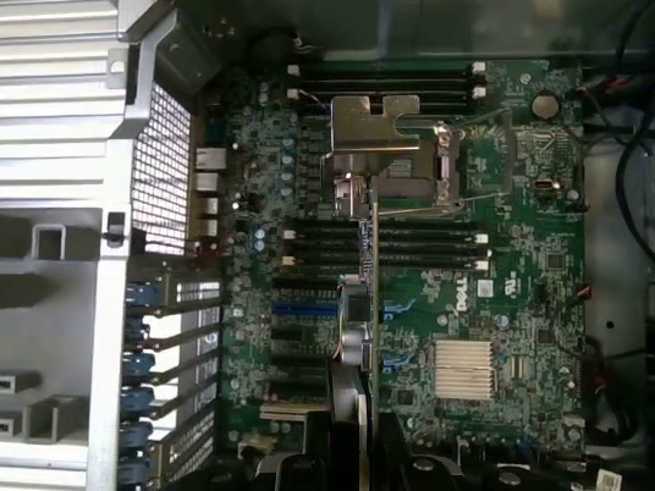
[request] What's the camera depth reading for the point at (604, 33) in centimetres? Leave out the unit.
[reply] 35.6
[request] Estimate depth: the point at (131, 384). Answer in centimetres. Leave out the unit.
[reply] 26.8
[request] How far back from the lens is the point at (462, 111) in centimetres? Leave out the unit.
[reply] 39.2
